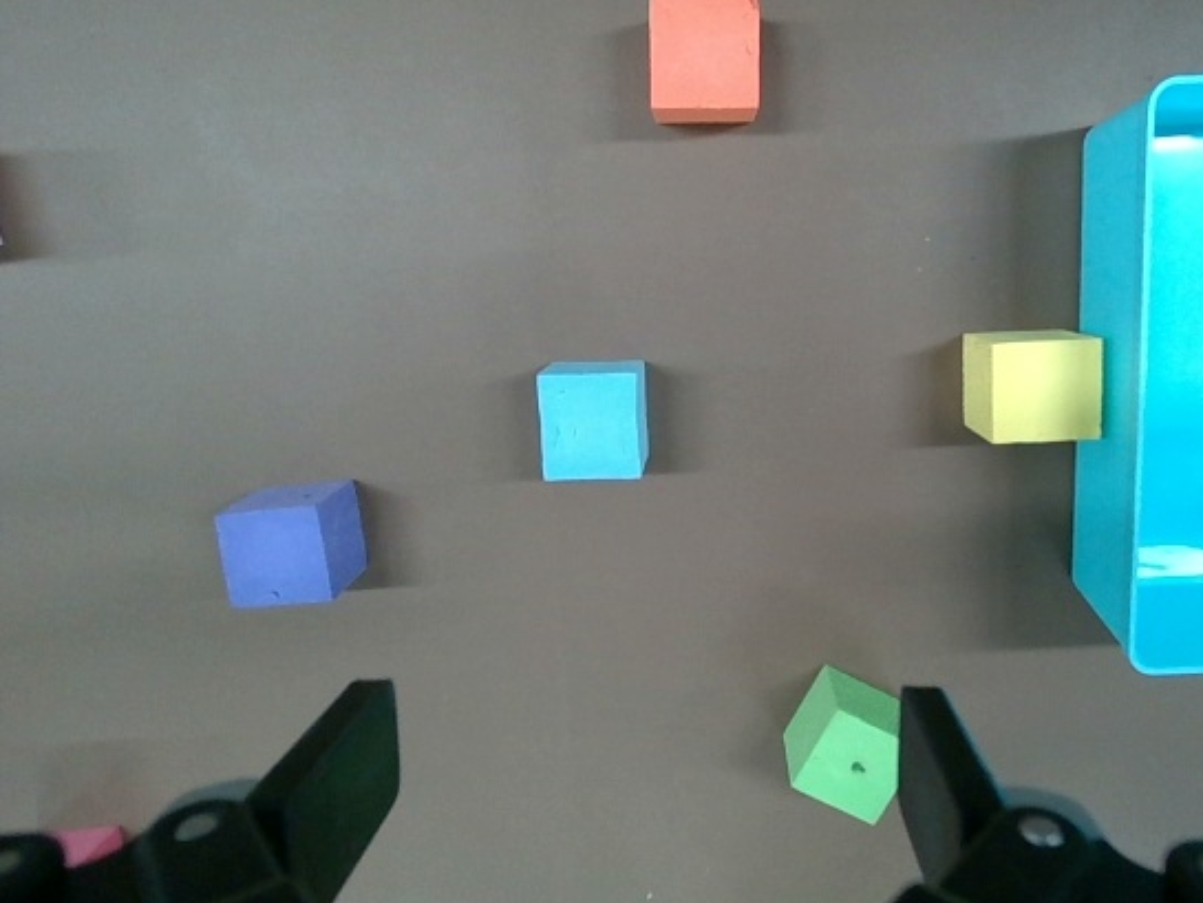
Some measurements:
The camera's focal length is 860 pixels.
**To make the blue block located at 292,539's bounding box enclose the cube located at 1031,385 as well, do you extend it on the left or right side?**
Right.

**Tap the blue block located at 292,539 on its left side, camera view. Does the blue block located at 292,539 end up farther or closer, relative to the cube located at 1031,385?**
Closer.

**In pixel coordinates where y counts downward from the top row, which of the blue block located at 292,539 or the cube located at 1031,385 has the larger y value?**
The blue block.

